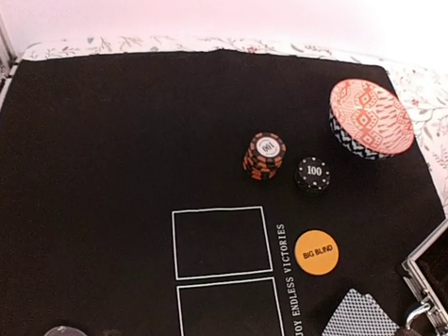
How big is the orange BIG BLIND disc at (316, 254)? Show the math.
Actual size ≈ 4.8 cm
Opposite edges: (316, 230), (316, 275)
Size in pixels = 275 - 230 = 45 px
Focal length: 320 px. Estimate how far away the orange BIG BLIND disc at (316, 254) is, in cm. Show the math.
Depth = focal length * actual size / size in pixels = 320 * 4.8 / 45 = 34.1 cm
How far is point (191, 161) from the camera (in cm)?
35.3
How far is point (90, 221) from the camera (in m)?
0.298
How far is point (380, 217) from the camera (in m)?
0.367
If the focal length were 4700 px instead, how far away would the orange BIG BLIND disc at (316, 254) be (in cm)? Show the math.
Depth = focal length * actual size / size in pixels = 4700 * 4.8 / 45 = 501.3 cm
